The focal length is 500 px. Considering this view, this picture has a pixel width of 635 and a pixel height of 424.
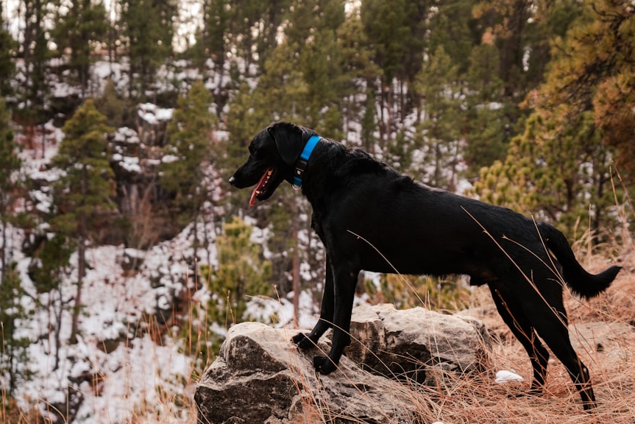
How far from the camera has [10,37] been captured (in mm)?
23814

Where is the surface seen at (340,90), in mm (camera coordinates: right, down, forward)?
(1247, -6657, 26968)

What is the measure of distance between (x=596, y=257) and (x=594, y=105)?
1809 millimetres

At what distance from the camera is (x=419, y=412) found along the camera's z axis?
8.05 feet

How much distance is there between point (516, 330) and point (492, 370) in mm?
412

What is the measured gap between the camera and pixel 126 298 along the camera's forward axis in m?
22.3

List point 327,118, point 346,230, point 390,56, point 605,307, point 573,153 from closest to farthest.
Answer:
1. point 346,230
2. point 605,307
3. point 573,153
4. point 327,118
5. point 390,56

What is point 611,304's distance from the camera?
4.30 m

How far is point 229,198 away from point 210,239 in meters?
3.53

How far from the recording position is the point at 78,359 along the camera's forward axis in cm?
2037

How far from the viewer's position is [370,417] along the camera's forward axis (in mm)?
2408

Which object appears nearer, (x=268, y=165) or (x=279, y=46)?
(x=268, y=165)

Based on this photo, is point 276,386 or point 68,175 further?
point 68,175

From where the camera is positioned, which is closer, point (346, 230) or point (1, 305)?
point (346, 230)

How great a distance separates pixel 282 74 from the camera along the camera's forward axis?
22.7m

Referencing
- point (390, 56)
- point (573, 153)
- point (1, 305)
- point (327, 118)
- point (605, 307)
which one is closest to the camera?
point (605, 307)

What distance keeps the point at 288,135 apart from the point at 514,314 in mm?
1604

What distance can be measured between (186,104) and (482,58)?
16575 mm

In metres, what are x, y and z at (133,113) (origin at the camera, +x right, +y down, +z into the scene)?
(-10.64, -5.69, 28.79)

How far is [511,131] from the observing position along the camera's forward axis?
28131 millimetres

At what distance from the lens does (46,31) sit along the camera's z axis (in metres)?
26.0

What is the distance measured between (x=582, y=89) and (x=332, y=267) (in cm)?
485

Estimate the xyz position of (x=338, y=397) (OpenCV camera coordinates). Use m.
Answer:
(0.11, 0.93, 2.52)
